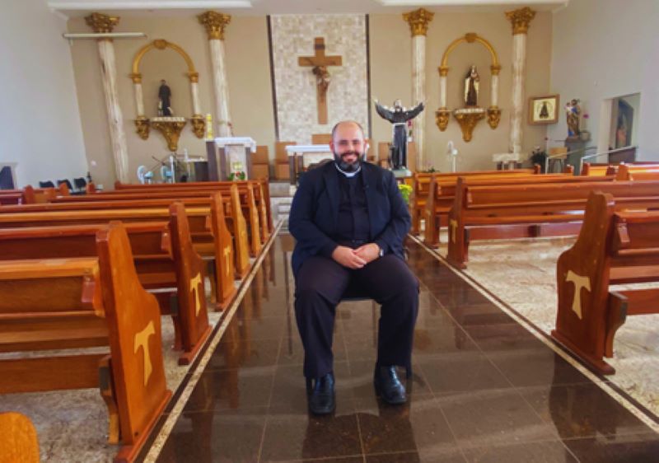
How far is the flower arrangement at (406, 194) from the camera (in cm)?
524.6
